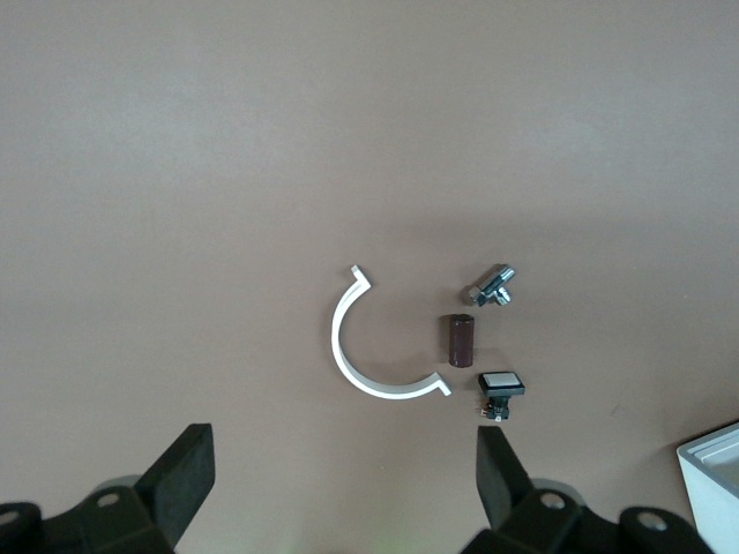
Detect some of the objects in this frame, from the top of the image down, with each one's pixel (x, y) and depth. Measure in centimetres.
metal pipe fitting: [492, 287], 53.5 cm
dark brown cylinder: [461, 326], 54.3 cm

